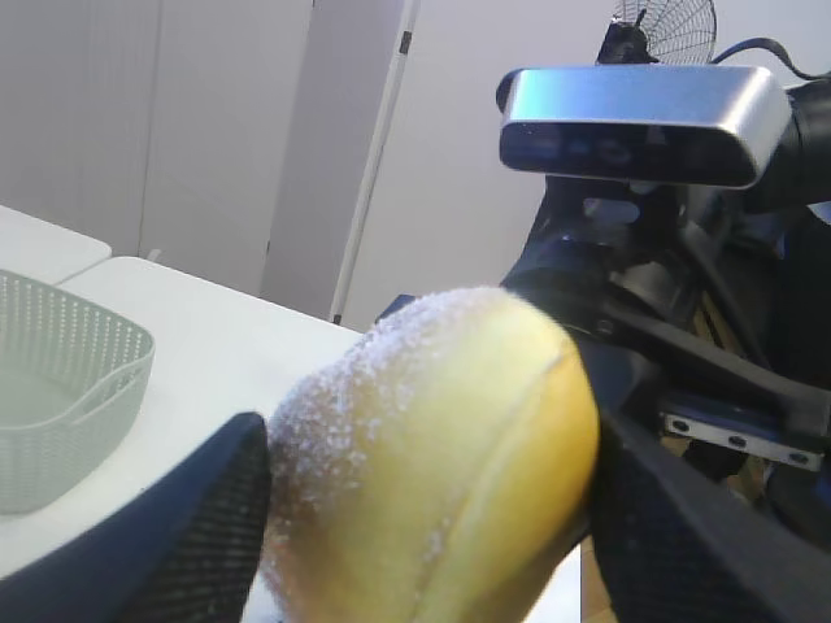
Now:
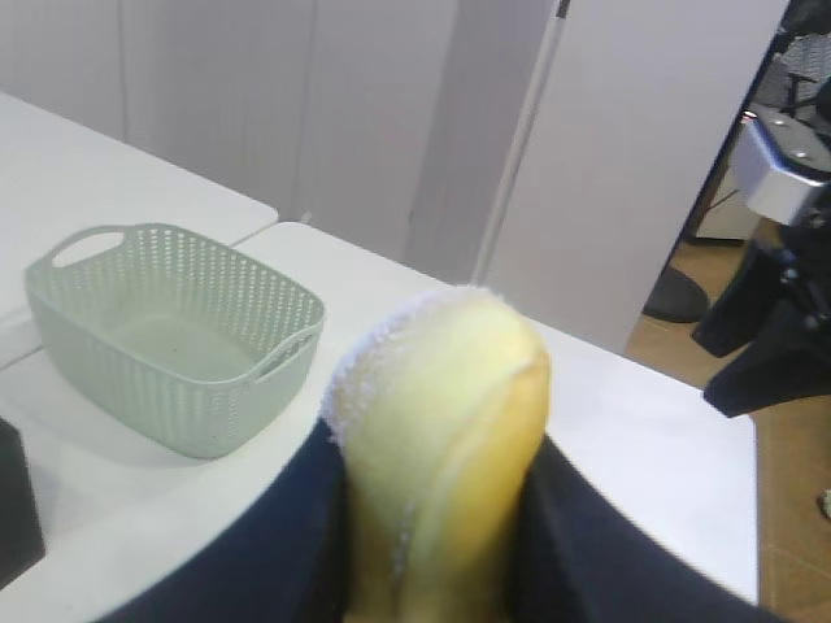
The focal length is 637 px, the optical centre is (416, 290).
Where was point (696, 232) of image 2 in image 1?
hidden
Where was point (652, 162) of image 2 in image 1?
[492, 191]
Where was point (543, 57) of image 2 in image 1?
[386, 93]
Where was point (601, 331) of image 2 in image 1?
hidden
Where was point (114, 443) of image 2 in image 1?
out of view
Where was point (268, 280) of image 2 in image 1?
[90, 316]
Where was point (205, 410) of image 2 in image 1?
[14, 458]
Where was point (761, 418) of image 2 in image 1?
hidden
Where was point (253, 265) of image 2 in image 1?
[73, 300]
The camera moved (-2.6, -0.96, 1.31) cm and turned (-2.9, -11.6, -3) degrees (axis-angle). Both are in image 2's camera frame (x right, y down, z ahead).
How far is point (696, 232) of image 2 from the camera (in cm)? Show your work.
Same point in image 1: hidden, so can't triangulate
Depth ≈ 273.7 cm
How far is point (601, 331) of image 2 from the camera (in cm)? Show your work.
Same point in image 1: hidden, so can't triangulate
Depth ≈ 159.7 cm
